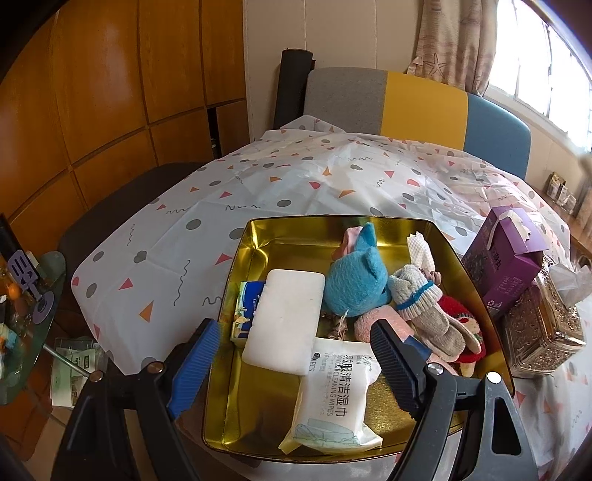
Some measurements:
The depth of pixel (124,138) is 61 cm.
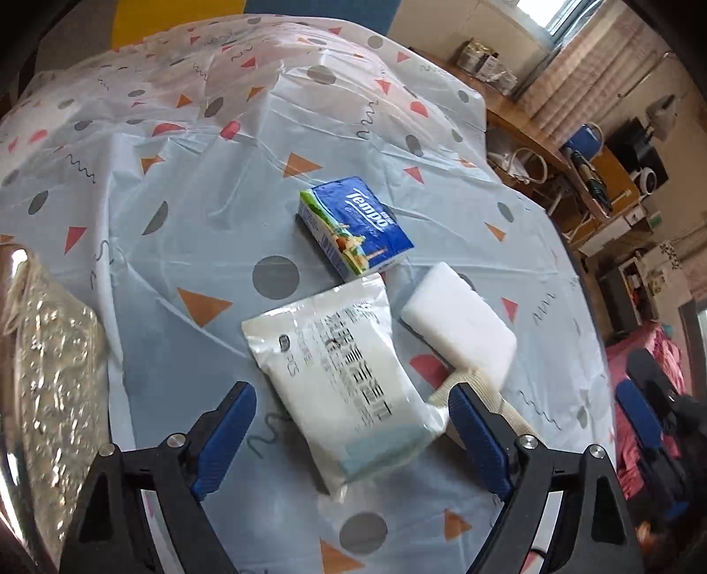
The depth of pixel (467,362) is 17 cm.
